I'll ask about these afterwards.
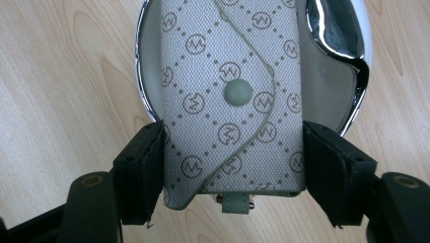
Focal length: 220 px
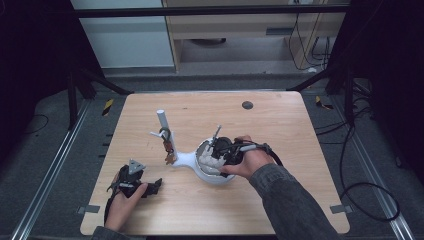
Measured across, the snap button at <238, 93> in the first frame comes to 0.010 metres.
